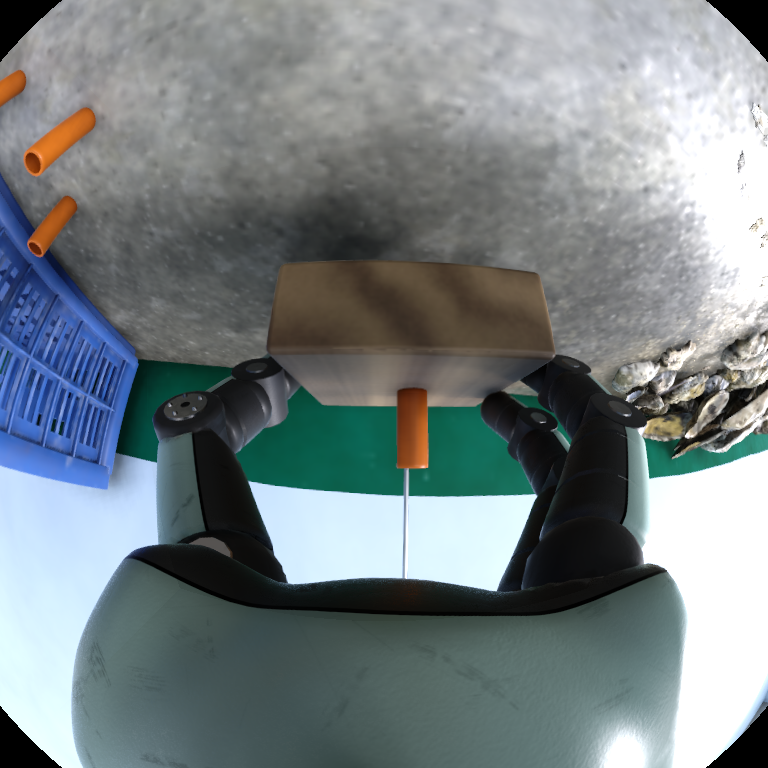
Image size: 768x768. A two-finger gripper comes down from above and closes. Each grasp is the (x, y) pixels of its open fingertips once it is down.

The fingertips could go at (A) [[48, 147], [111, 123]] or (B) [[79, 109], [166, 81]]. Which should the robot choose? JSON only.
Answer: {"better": "A", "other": "finger_hits_object"}

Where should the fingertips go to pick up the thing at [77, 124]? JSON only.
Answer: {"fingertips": [[61, 100], [88, 155]]}

